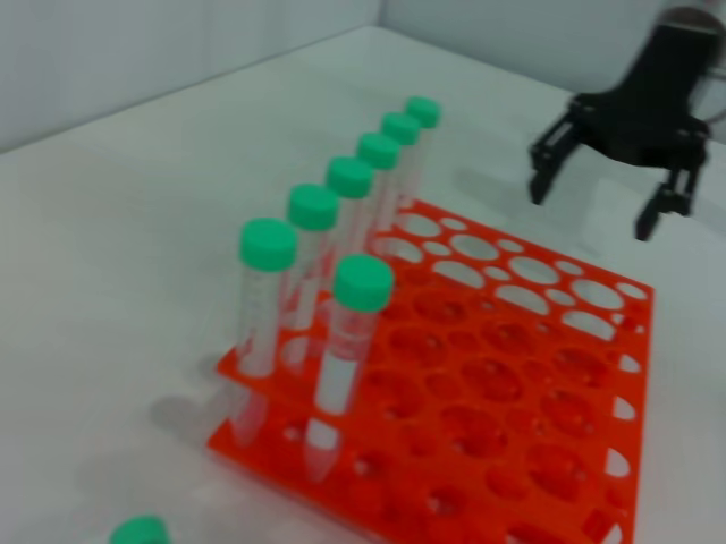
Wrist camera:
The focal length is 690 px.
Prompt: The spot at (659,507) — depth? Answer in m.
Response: 0.336

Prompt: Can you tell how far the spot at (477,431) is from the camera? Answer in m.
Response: 0.284

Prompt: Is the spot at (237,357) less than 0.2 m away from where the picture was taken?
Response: No.

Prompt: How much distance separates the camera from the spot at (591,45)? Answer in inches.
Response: 33.3

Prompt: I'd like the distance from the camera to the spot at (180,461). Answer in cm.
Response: 29.9

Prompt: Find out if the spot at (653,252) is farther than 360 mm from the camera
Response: Yes.

